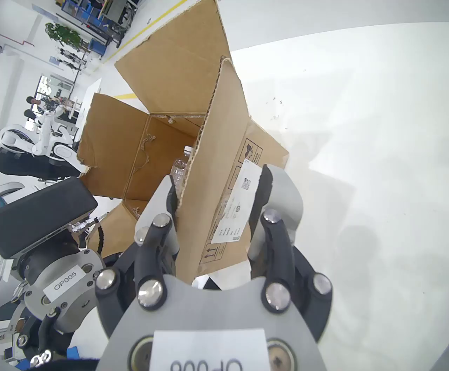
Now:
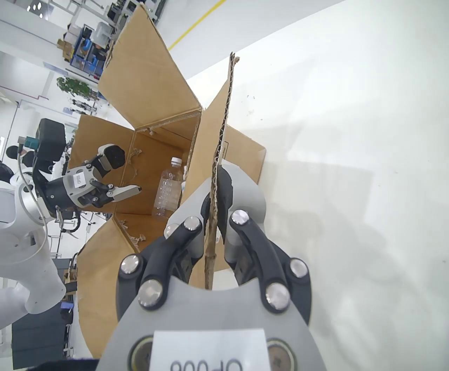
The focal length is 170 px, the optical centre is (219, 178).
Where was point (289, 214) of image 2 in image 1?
[303, 219]
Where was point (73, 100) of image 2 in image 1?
[61, 50]
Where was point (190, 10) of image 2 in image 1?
out of view
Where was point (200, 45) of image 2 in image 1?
hidden
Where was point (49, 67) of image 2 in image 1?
[38, 10]
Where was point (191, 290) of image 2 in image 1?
on the gripper
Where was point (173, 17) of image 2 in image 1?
out of view
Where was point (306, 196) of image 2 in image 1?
[322, 206]
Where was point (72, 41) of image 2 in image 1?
out of view
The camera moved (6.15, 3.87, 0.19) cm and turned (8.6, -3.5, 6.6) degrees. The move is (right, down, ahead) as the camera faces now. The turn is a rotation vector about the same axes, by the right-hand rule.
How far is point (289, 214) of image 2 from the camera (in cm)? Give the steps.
In image 1: (303, 219)
Lens distortion: small
Corrected for the turn = (303, 219) rotated by (-8.6, 3.5, -6.6) degrees = (327, 238)
Shift in x = 327 − 289 = 38 px
Pixels from centre = 327 − 219 = 108 px
Depth = (focal length × move right − pixels from centre × move ahead) / shift = (170 × 6.15 − 108 × 0.19) / 38 = (1045.5 − 20.52) / 38 = 1024.98 / 38 = 27.0 cm
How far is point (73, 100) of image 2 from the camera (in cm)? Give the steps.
In image 1: (61, 50)
Lens distortion: too large to triangulate
Estimated depth ≈ 535.8 cm
